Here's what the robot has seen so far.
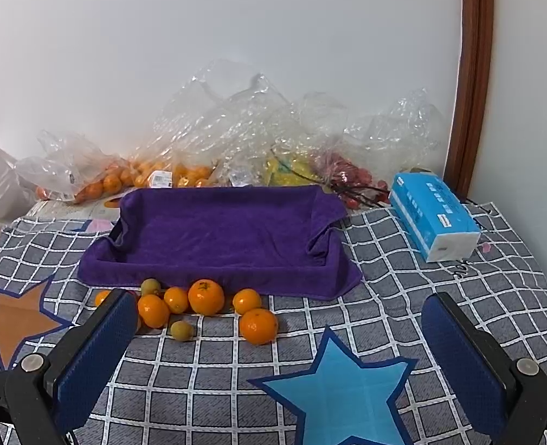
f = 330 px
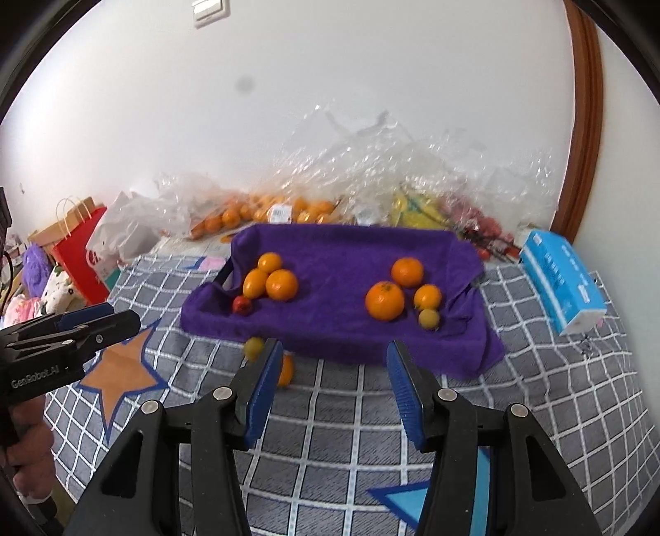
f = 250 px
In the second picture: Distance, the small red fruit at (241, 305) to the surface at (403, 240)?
Around 24.9 cm.
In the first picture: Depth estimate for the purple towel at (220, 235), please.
Around 51.3 cm.
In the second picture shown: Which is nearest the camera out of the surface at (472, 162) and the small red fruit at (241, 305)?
The small red fruit at (241, 305).
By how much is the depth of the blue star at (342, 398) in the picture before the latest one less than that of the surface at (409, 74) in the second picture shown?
4.4 cm.
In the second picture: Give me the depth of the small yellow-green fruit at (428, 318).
Around 26.0 cm.
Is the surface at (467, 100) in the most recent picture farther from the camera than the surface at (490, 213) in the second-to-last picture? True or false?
False.
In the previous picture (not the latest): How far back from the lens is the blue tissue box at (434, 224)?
Around 42.2 cm.
